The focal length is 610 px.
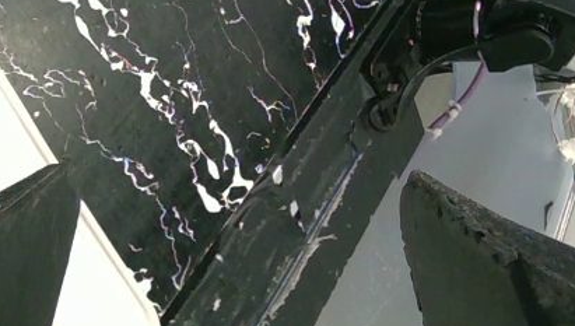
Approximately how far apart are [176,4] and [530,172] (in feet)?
2.108

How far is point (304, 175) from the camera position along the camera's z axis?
0.442 metres

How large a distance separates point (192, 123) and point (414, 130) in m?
0.276

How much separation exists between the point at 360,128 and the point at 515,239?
398 millimetres

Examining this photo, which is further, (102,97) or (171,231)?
(171,231)

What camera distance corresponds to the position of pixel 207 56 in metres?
0.357

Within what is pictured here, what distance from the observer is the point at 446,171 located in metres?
0.631

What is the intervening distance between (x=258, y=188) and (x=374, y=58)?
0.525ft

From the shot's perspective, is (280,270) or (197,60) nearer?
(197,60)

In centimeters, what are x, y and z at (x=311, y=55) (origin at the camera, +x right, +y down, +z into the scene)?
(1.6, -7.8, 43.6)

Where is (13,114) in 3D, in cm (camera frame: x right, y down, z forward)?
(-12.0, -2.1, 25.6)

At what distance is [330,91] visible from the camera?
0.458 metres

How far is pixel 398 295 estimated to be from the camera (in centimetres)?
56.7

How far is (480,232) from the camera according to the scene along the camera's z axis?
0.342 feet

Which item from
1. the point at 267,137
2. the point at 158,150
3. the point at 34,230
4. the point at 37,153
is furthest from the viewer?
the point at 267,137

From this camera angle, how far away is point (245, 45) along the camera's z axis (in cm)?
38.1

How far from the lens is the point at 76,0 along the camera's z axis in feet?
0.934

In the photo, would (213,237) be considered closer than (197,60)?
No

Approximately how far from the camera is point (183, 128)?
0.348 m

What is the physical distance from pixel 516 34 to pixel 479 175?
266 millimetres

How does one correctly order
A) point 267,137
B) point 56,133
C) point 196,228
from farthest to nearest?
1. point 267,137
2. point 196,228
3. point 56,133

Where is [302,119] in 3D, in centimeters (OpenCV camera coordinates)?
(1.0, -3.2, 43.7)

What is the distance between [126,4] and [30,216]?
217mm
